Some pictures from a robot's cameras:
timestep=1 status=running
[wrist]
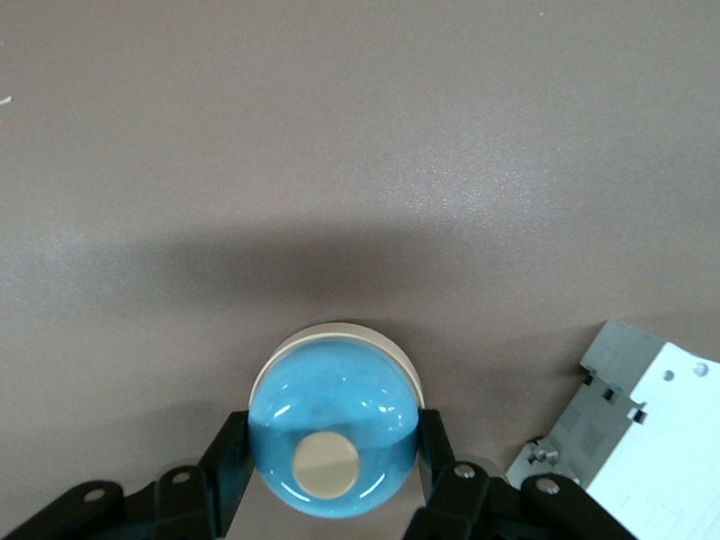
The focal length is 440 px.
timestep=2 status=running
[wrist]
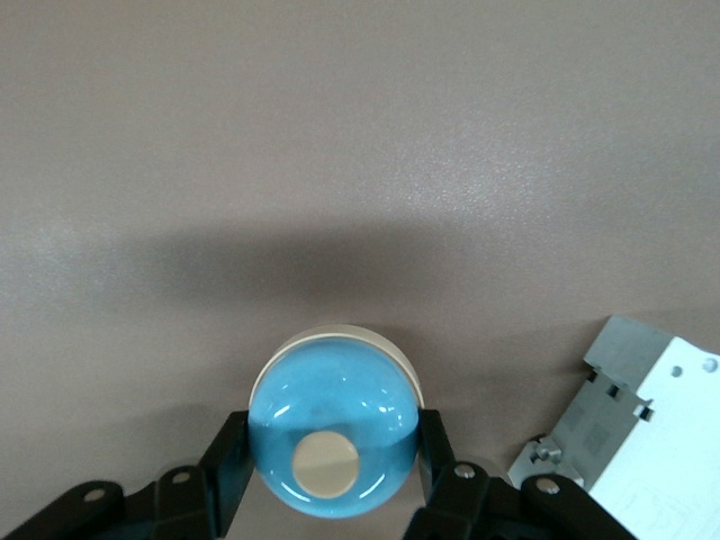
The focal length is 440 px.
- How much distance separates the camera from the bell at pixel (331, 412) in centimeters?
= 13.1
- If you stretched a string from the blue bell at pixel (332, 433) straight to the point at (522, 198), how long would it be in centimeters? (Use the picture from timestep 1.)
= 10.5
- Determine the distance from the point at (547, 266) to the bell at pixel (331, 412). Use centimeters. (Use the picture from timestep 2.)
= 9.2
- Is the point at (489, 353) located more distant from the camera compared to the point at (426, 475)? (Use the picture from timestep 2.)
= yep
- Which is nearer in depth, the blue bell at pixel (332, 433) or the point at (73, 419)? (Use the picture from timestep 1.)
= blue bell at pixel (332, 433)
